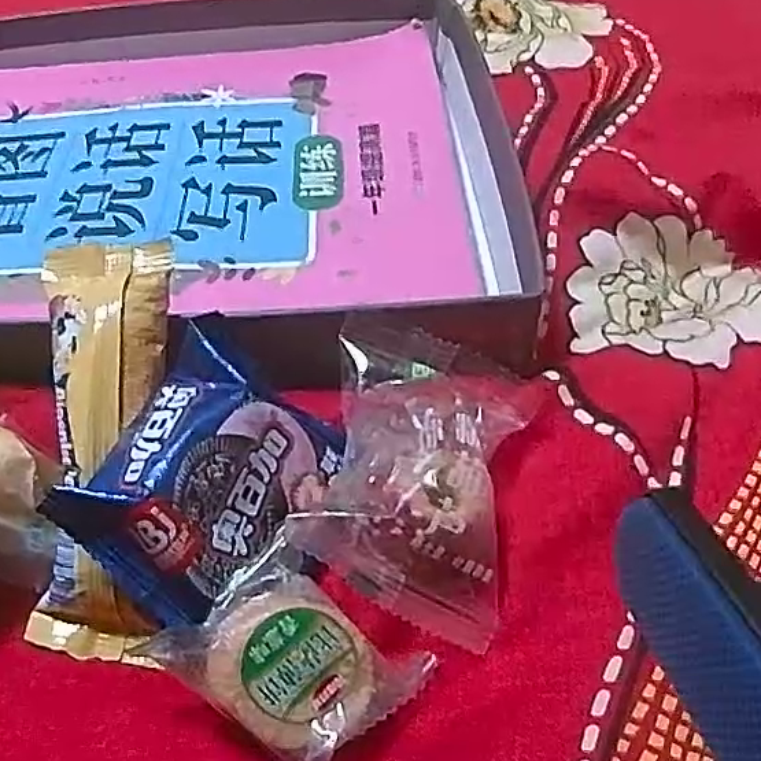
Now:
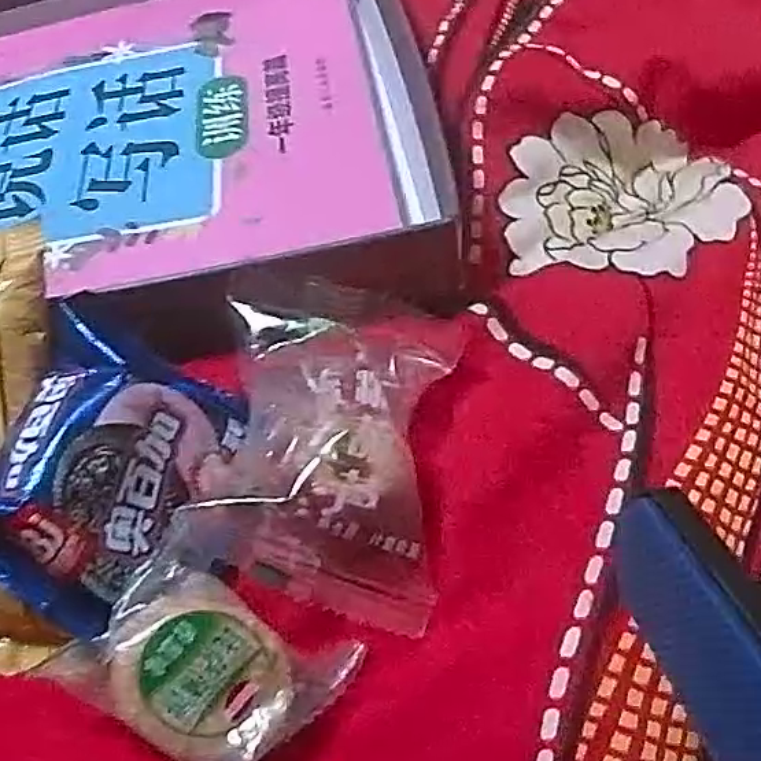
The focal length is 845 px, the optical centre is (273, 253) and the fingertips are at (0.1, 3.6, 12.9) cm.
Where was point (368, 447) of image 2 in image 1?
[462, 480]
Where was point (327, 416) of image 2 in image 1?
[428, 449]
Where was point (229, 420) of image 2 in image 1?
[326, 447]
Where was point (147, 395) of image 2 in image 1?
[264, 413]
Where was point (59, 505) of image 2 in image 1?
[177, 501]
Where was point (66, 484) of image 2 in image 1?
[186, 483]
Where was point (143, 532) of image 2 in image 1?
[243, 536]
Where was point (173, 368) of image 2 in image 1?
[277, 394]
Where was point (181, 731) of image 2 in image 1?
[273, 716]
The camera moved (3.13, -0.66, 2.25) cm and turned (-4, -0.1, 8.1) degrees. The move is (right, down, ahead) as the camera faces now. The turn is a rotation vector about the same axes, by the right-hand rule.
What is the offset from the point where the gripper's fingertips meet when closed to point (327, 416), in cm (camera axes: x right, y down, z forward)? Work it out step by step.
In image 1: (428, 449)
Lens distortion: small
Without the rotation = (428, 449) rotated by (4, 0.1, -8.1) degrees = (449, 365)
Shift in x = 449 - 327 = 122 px
Pixels from centre = 449 - 273 = 176 px
Depth = (focal length · move right - pixels from centre · move ahead) / shift = (845 · 3.13 - 176 · 2.25) / 122 = (2644.85 - 396) / 122 = 2248.85 / 122 = 18.4 cm
Right of the camera = (x - centre x) · depth / focal length = (327 - 273) · 18.4 / 845 = 1.2 cm
Down from the camera = (y - centre y) · depth / focal length = (416 - 253) · 18.4 / 845 = 3.5 cm
From the fingertips = (right, down, depth) - fingertips = (1.2, 3.5, 18.4) - (0.1, 3.6, 12.9) = (1.1, -0.1, 5.5) cm
Would the fingertips close on that exact spot? no
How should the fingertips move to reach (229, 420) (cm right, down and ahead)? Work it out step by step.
In image 1: (326, 447)
Lens distortion: small
Without the rotation = (326, 447) rotated by (4, 0.1, -8.1) degrees = (349, 377)
Shift in x = 349 - 229 = 120 px
Pixels from centre = 349 - 273 = 76 px
Depth = (focal length · move right - pixels from centre · move ahead) / shift = (845 · 3.13 - 76 · 2.25) / 120 = (2644.85 - 171) / 120 = 2473.85 / 120 = 20.6 cm
Right of the camera = (x - centre x) · depth / focal length = (229 - 273) · 20.6 / 845 = -1.1 cm
Down from the camera = (y - centre y) · depth / focal length = (420 - 253) · 20.6 / 845 = 4.1 cm
From the fingertips = (right, down, depth) - fingertips = (-1.1, 4.1, 20.6) - (0.1, 3.6, 12.9) = (-1.2, 0.5, 7.7) cm
Would the fingertips close on that exact spot? no
